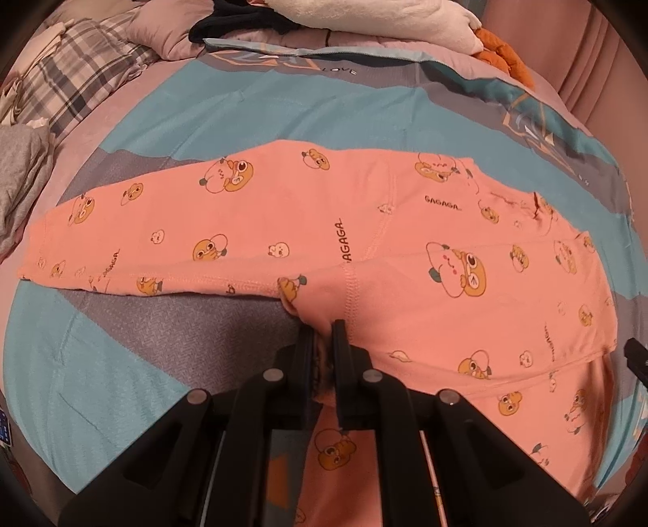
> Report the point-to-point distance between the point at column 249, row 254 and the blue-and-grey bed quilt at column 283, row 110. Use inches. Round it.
8 in
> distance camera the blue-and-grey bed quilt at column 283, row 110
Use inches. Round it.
10 in
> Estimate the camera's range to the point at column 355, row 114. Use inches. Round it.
10 in
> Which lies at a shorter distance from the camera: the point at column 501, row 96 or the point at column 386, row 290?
the point at column 386, row 290
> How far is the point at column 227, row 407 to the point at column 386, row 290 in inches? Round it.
4 in
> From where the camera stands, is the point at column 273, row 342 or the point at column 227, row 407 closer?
the point at column 227, row 407
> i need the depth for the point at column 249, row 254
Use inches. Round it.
6 in
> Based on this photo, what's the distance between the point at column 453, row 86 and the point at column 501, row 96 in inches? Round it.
5 in
